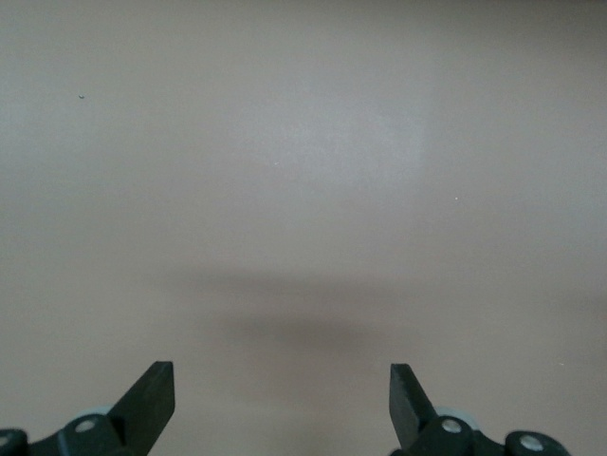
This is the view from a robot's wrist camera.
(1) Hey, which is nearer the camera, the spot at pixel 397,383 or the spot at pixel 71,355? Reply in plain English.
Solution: The spot at pixel 397,383 and the spot at pixel 71,355 differ in depth, and the closer of them is the spot at pixel 397,383.
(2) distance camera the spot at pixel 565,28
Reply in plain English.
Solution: The spot at pixel 565,28 has a depth from the camera of 51.1 cm.
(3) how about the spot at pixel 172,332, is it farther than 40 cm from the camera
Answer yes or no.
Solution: Yes.
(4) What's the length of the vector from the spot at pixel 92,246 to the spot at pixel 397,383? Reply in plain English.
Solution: In the real scene, the spot at pixel 92,246 and the spot at pixel 397,383 are separated by 55.8 cm, point to point.
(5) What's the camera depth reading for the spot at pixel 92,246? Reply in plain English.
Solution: Relative to the camera, the spot at pixel 92,246 sits at a depth of 56.0 cm.
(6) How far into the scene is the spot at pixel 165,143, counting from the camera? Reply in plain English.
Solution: The distance from the camera to the spot at pixel 165,143 is 54.2 cm.
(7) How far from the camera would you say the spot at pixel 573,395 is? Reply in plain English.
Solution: Judging by eye, the spot at pixel 573,395 is 56.3 cm from the camera.
